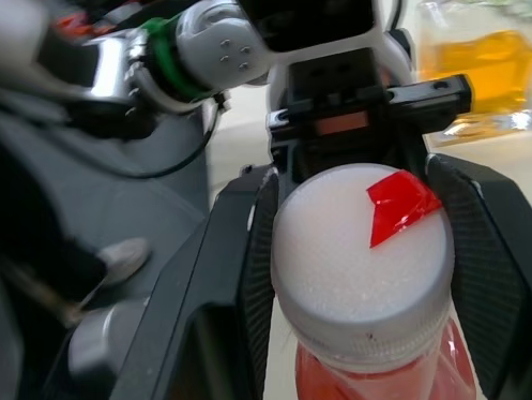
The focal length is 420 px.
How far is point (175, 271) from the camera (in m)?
0.065
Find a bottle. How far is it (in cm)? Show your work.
Position in the image: (367, 309)
Endpoints: (280, 305), (450, 278)
Span in pixels = √((450 - 280)² + (305 - 278)²) = 172 px
True span ≈ 3.3 cm
Depth = focal length × true span / span in pixels = 420 × 3.3 / 172 = 8.1 cm
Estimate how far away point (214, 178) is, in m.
0.372
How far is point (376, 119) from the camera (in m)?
0.155
